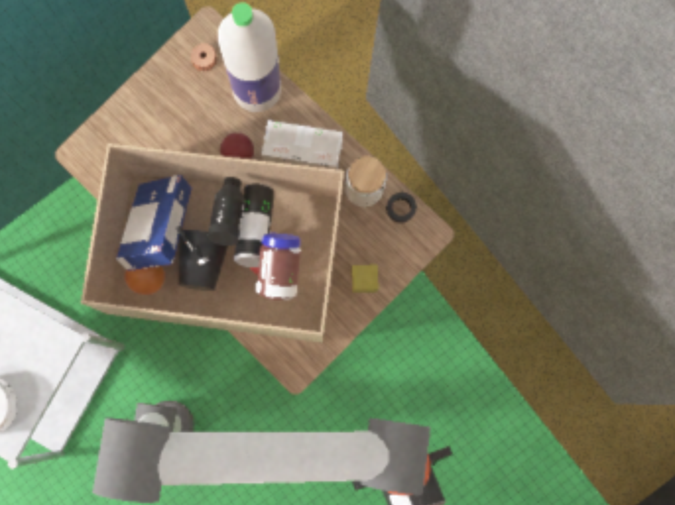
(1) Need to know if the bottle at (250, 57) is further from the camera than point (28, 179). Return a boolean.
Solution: false
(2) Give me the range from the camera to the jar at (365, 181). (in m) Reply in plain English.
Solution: I'd estimate 1.43 m.
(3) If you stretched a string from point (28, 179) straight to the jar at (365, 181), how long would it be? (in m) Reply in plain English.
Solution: approx 1.03 m
